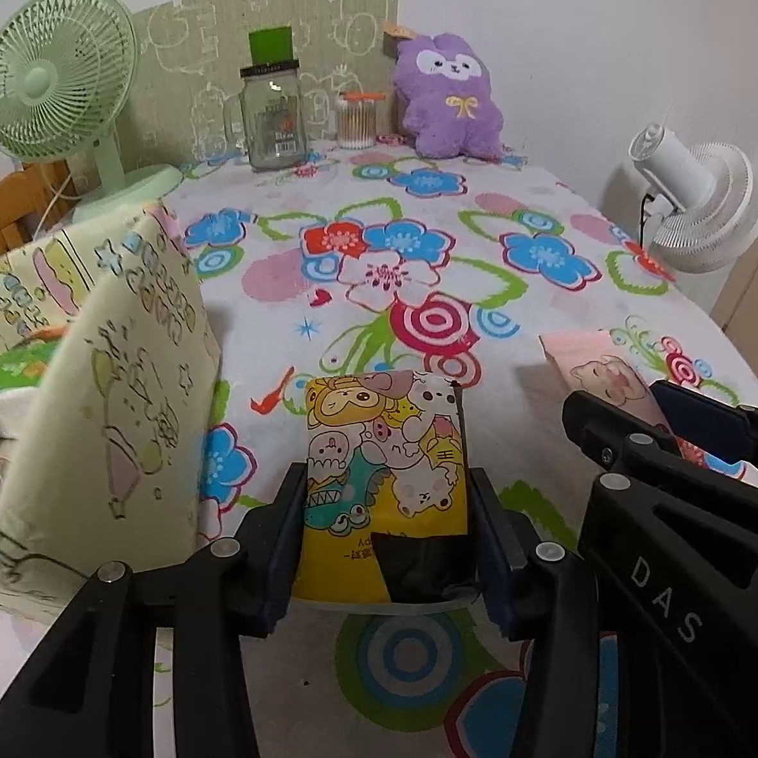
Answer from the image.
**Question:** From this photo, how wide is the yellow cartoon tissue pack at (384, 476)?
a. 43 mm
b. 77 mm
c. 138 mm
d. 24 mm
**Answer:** a

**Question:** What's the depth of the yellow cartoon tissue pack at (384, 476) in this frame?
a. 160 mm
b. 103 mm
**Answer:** b

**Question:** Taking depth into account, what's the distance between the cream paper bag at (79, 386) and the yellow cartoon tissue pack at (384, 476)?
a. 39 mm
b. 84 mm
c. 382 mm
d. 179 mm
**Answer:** b

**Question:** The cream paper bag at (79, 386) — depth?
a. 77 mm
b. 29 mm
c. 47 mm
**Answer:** a

